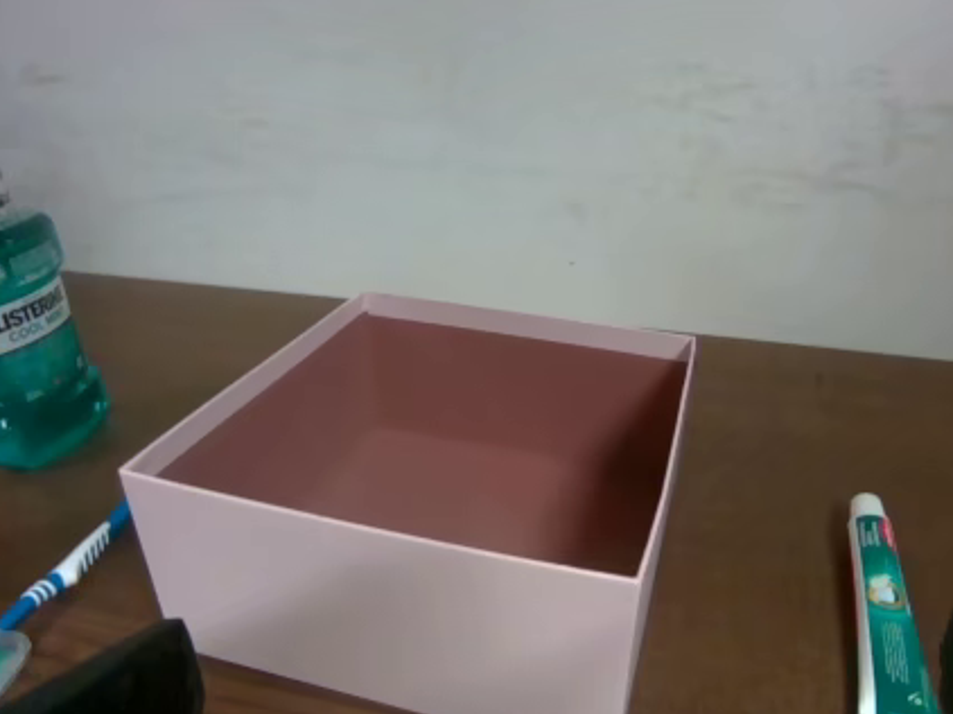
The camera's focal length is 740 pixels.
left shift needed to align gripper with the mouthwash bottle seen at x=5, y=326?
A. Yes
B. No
A
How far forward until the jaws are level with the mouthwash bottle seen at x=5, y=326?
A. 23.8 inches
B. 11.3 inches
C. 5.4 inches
B
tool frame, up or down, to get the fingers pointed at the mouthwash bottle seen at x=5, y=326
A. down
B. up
A
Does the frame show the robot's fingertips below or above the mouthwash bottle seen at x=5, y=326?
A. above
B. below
B
